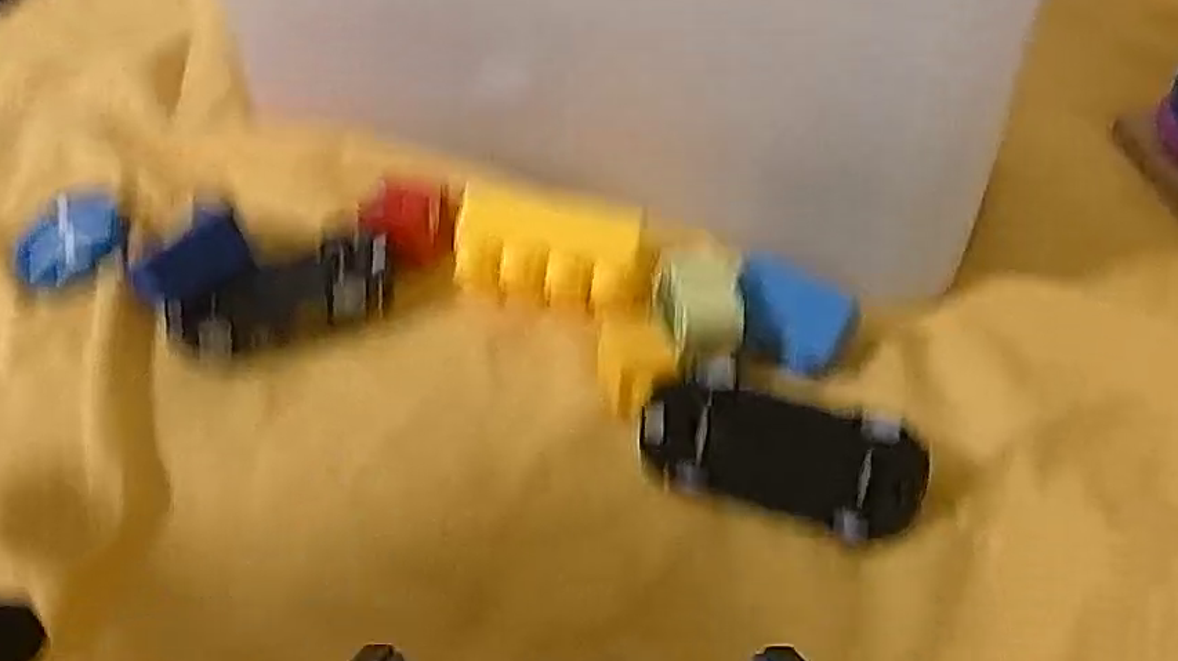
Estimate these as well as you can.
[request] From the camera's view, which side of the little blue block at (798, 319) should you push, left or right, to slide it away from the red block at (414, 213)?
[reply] left
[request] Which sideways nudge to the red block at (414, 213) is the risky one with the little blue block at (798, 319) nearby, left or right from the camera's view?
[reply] right
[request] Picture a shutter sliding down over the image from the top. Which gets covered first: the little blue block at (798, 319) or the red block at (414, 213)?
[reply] the red block
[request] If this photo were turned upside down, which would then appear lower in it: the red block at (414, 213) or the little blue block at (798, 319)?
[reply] the red block
